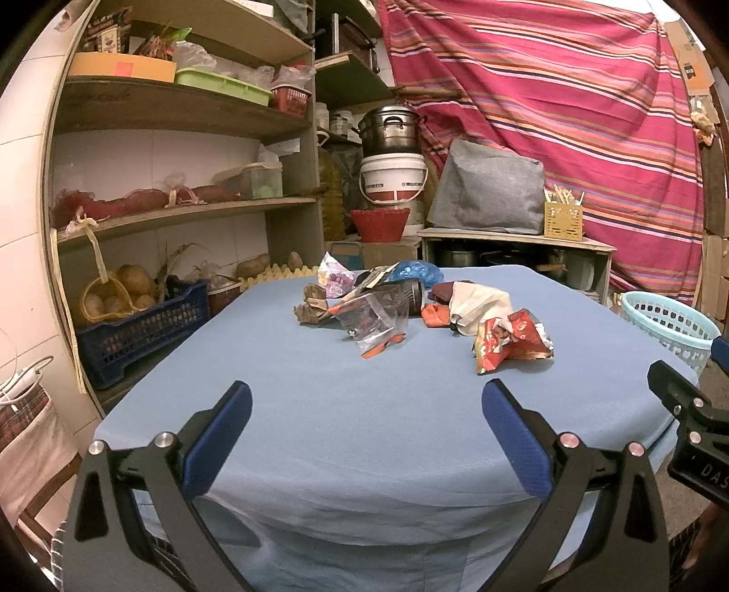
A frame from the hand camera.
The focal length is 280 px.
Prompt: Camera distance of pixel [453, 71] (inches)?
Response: About 39.3 in from the camera.

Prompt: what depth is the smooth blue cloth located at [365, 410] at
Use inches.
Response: Somewhere near 9.1 in.

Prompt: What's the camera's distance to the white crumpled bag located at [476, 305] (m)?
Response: I'd say 0.346 m.

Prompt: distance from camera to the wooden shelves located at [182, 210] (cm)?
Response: Around 48.1 cm.

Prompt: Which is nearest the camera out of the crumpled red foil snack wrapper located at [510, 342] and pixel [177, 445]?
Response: Pixel [177, 445], it seems.

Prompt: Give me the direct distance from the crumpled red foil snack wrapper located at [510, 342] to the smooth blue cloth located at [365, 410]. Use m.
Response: Straight line: 0.152 m.

